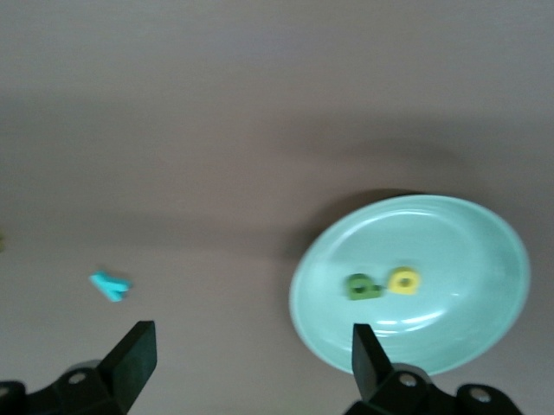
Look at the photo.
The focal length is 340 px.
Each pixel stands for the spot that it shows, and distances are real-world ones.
Euclidean the spot at (286, 156)–the spot at (489, 332): 24.8 centimeters
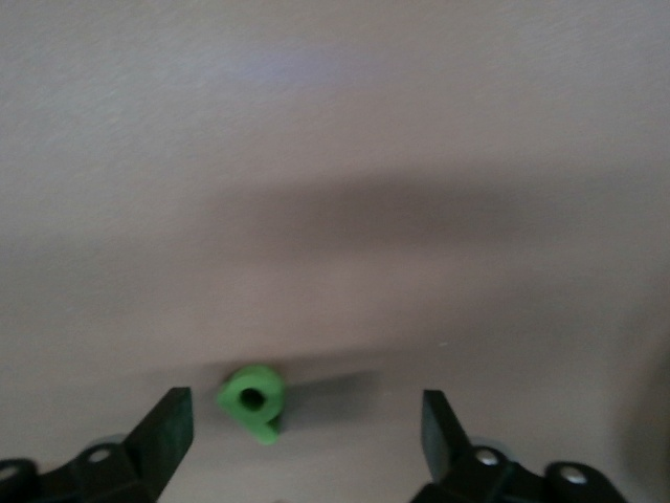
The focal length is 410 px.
Euclidean the spot at (429, 219)–the spot at (434, 352): 5.8 centimeters
